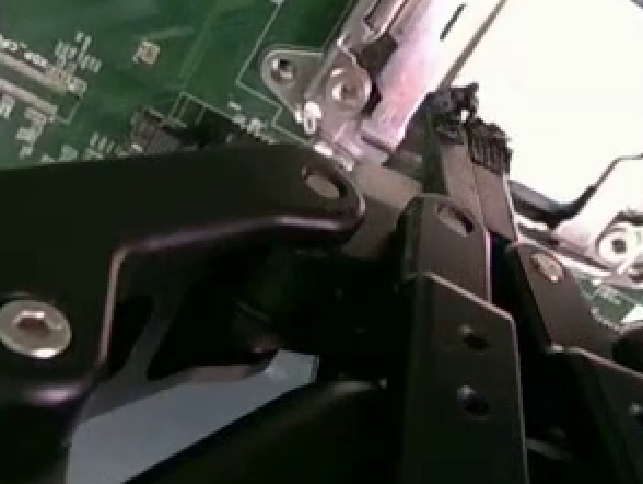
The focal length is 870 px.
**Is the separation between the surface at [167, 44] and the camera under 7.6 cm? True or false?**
false

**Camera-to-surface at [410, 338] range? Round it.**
9 cm

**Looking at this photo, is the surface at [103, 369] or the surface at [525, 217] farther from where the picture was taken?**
the surface at [525, 217]

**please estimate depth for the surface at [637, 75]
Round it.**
17 cm

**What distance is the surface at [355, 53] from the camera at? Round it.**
17 cm

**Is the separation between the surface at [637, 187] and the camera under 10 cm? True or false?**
false

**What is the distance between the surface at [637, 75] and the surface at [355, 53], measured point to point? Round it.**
6 cm

